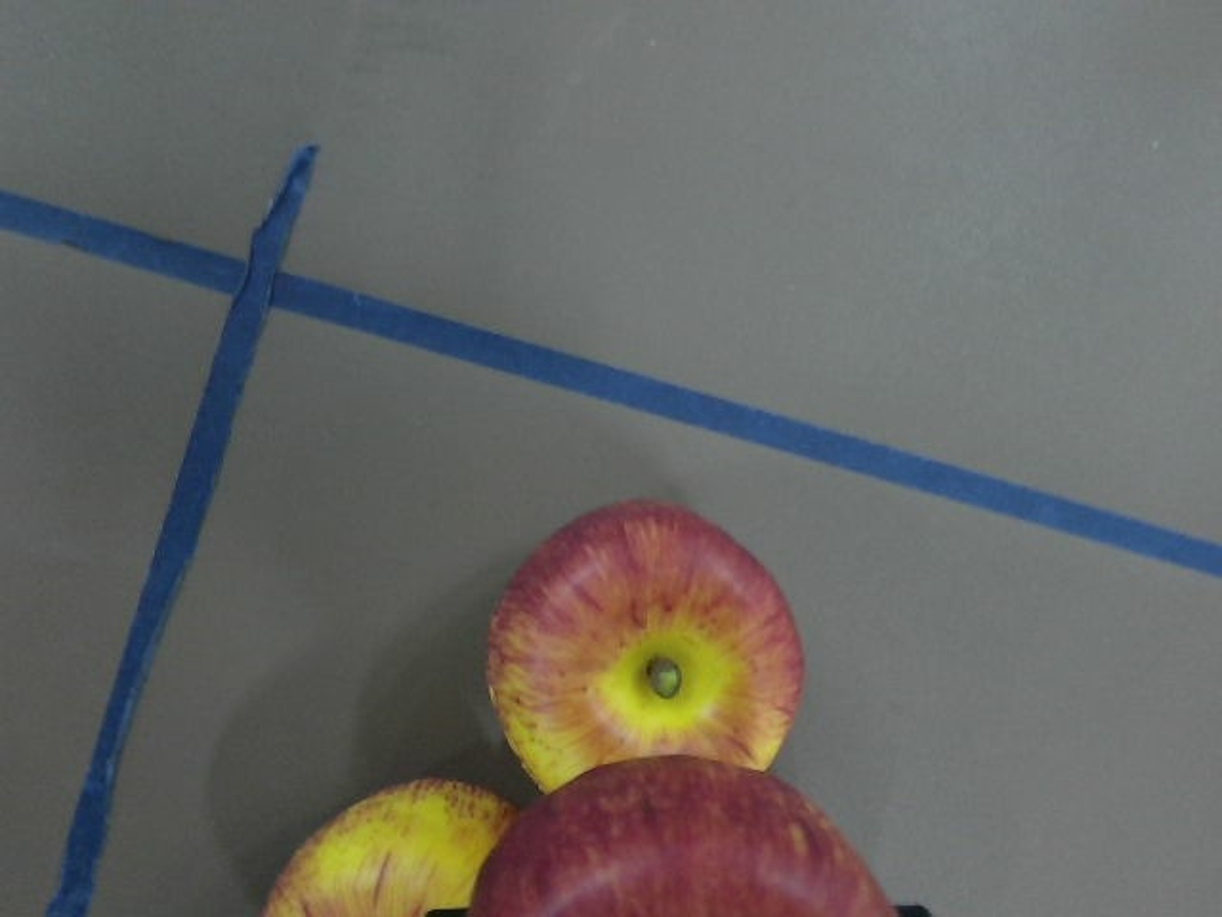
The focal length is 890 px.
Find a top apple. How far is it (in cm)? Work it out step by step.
Position in the image: (642, 640)
Edge pixels: (489, 655), (795, 625)
Apparent span = sqrt((795 - 489)^2 + (655 - 625)^2) = 307 px
Actual span ≈ 6.8 cm
Distance from the camera = focal length * actual span / apparent span = 890 * 6.8 / 307 = 19.7 cm
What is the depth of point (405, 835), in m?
0.197
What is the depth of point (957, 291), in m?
0.258
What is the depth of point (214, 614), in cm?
23.2
